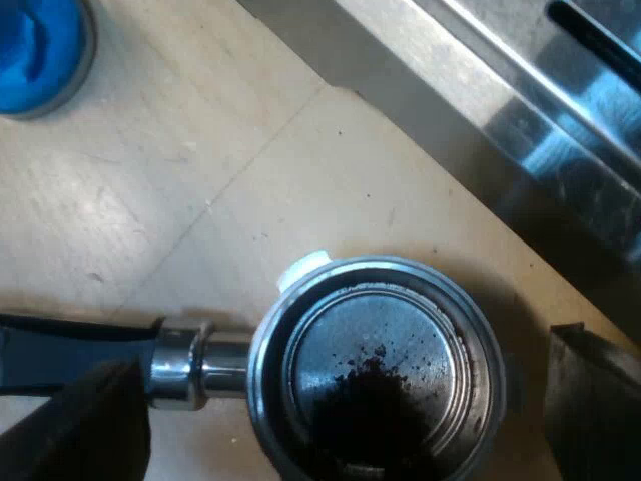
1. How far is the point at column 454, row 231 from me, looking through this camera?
Roughly 18.1 cm.
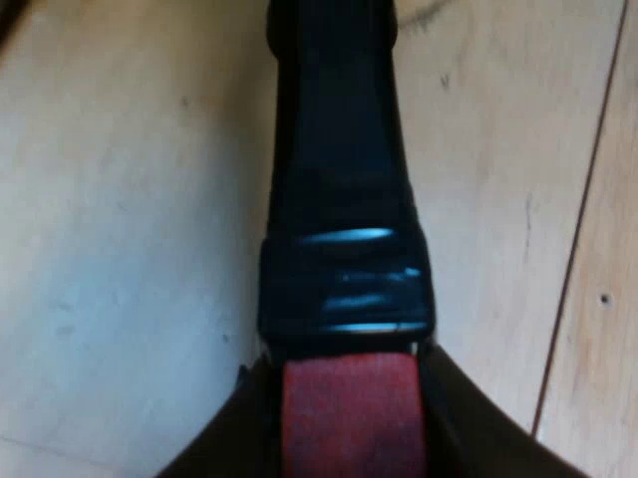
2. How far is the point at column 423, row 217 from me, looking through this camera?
Roughly 25.2 cm.
